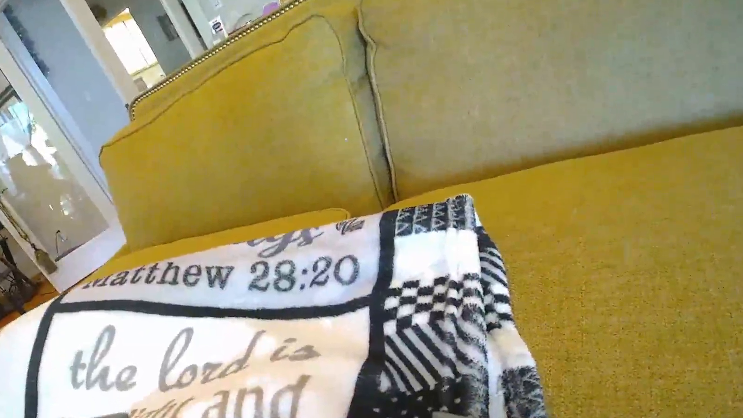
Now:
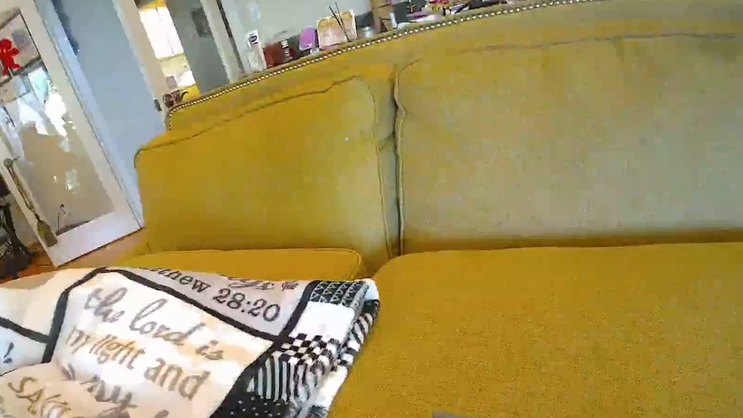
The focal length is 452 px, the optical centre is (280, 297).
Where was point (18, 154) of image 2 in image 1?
[7, 187]
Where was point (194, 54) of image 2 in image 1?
[165, 58]
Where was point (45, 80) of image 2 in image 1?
[22, 109]
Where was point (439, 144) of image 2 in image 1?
[419, 71]
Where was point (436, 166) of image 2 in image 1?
[420, 97]
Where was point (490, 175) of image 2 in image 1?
[483, 93]
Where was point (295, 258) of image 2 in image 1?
[277, 228]
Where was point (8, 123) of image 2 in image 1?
out of view
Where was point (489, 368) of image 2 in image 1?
[522, 306]
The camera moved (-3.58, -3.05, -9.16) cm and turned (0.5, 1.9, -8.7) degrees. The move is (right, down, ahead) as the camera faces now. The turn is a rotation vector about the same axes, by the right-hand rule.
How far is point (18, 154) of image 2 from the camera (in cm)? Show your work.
In image 1: (7, 187)
Lens distortion: too large to triangulate
Depth ~ 349.2 cm
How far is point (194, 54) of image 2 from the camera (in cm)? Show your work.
In image 1: (165, 58)
Lens distortion: too large to triangulate
Depth ~ 239.1 cm
